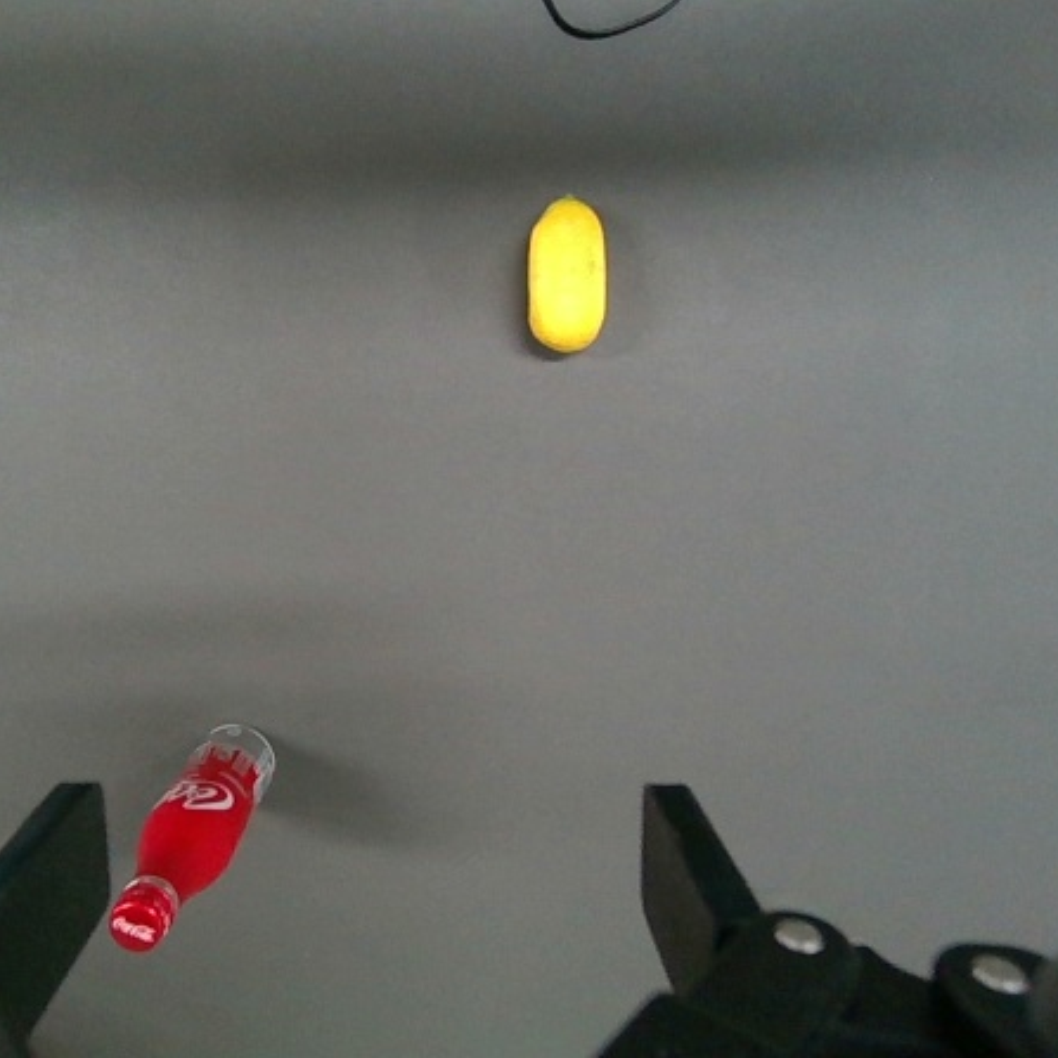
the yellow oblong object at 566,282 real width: 1.5 inches
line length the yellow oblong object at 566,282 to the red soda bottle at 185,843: 13.9 inches
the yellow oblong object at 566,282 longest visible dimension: 3.3 inches
